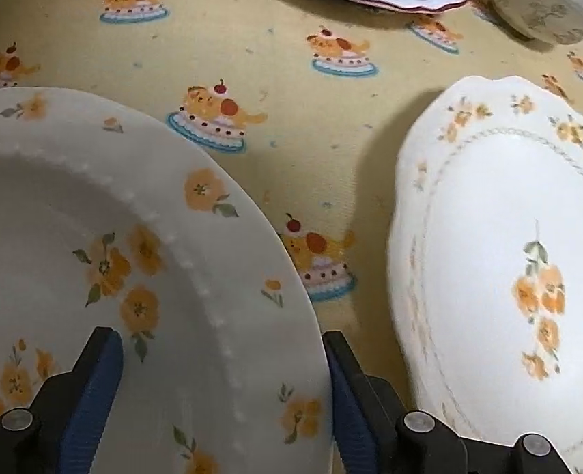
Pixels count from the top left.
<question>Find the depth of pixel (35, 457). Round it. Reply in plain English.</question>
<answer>Its depth is about 6 centimetres.</answer>
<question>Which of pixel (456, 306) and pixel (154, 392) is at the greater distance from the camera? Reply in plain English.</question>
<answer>Pixel (456, 306) is the more distant one.</answer>
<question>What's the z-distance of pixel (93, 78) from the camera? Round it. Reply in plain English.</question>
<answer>Around 17 centimetres.</answer>
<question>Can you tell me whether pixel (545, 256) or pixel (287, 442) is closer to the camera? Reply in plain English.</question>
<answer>That's pixel (287, 442).</answer>
